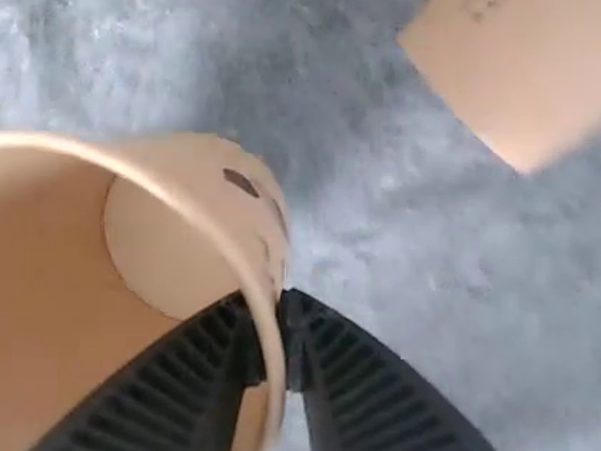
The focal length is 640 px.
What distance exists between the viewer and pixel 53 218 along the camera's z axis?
17.7 centimetres

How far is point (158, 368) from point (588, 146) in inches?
5.96

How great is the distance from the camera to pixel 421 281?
216mm

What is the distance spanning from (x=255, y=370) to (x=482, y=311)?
119 millimetres

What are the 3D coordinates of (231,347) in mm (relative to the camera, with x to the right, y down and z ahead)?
(-12, 21, 113)

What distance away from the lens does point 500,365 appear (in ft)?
0.74

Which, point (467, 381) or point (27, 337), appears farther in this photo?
point (467, 381)

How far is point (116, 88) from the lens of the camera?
7.87 inches

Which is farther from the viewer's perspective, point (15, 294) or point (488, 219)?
point (488, 219)

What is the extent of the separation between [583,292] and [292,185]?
10.3 centimetres

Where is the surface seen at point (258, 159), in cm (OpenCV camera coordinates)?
(-1.3, -2.1, 20.2)

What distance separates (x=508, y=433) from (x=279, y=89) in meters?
0.15

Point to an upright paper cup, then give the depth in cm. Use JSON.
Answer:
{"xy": [37, 284], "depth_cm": 17.5}

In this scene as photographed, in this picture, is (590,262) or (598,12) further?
(590,262)

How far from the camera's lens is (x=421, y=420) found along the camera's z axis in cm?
9.5

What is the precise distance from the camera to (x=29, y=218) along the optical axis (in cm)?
16.8

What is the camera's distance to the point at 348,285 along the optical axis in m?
0.22

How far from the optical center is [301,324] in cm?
12.0
